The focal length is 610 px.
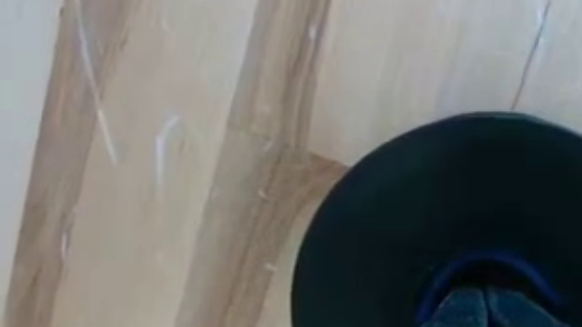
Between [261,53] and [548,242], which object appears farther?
[261,53]

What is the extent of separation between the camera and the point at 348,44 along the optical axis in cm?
12.9

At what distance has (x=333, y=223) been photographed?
0.404 ft

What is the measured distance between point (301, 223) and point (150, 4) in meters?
0.057

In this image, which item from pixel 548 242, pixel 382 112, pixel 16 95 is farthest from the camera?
pixel 16 95

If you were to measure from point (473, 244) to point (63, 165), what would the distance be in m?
0.094

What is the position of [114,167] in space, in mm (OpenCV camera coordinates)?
(-38, 1, 146)

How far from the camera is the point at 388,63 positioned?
127mm

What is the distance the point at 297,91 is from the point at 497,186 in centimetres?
4.7

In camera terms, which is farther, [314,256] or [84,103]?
[84,103]

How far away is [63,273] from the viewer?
15.2 cm

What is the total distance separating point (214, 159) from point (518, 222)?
0.220 ft

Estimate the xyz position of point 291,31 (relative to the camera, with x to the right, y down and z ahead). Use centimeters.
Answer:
(0.1, -2.7, 13.3)

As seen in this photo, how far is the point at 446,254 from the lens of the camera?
11.4 cm

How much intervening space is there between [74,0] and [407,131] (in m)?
0.078

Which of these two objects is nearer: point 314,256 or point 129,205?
point 314,256

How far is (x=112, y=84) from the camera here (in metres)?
0.145

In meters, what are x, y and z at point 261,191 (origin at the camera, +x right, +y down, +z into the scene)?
(-0.006, 0.006, 0.137)

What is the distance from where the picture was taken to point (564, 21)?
4.58 inches

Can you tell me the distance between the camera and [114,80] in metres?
0.145

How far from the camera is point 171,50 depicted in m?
0.141

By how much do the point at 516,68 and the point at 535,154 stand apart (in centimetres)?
2.1

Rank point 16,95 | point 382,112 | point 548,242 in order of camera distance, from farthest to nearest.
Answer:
point 16,95
point 382,112
point 548,242
